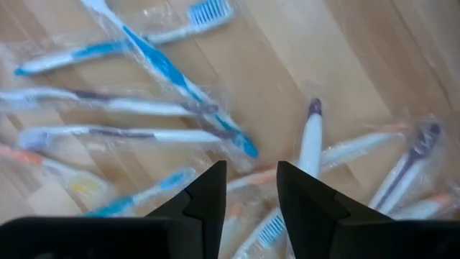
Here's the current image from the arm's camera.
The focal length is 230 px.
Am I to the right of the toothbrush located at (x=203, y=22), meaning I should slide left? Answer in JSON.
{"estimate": true}
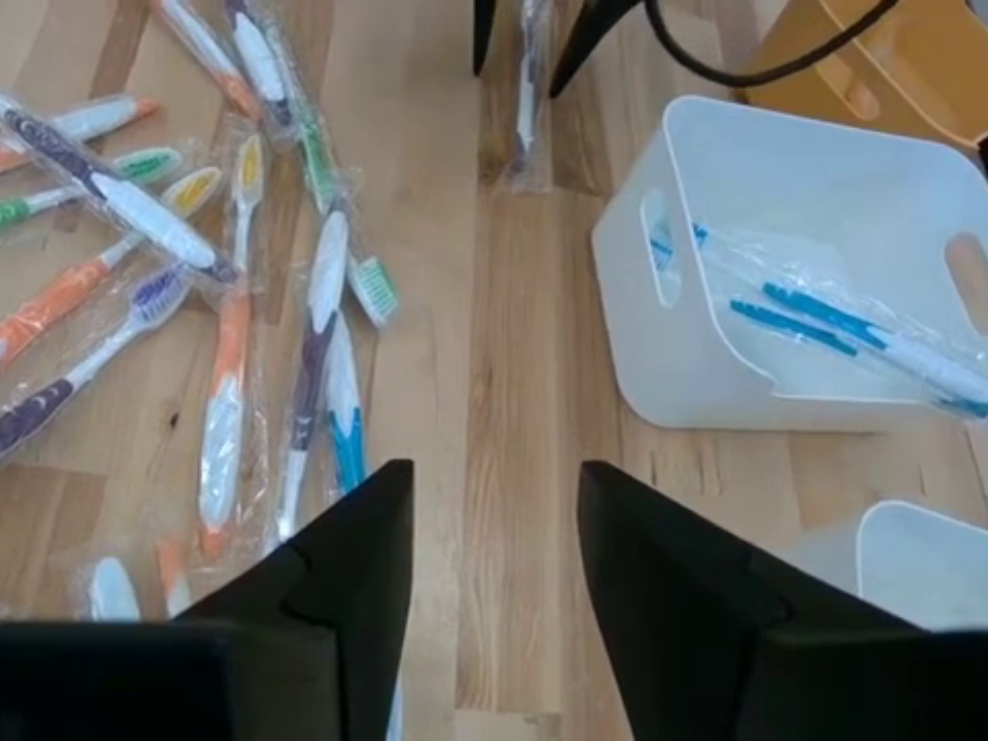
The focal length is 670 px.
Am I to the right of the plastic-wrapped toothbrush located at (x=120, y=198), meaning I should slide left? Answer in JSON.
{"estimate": true}
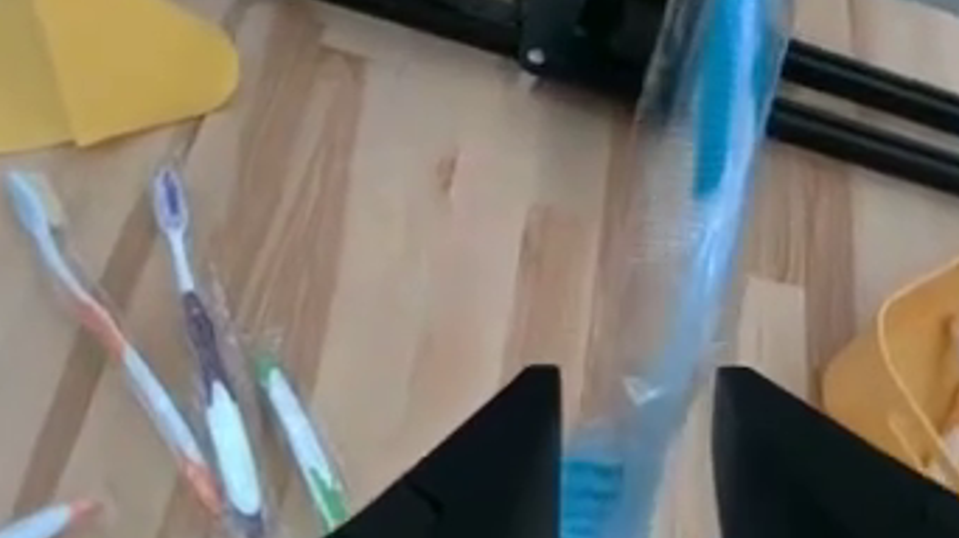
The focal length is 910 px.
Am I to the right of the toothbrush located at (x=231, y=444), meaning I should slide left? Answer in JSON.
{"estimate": true}
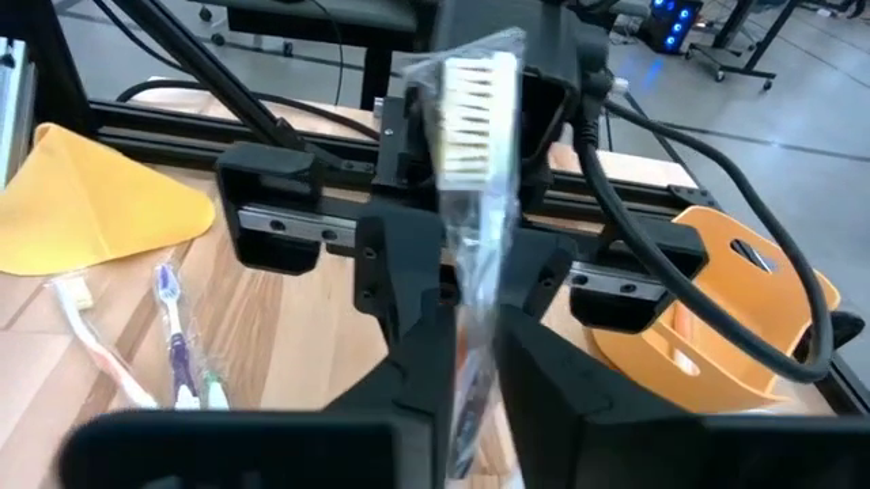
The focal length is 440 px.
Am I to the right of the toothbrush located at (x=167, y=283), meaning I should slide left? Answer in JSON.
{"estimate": true}
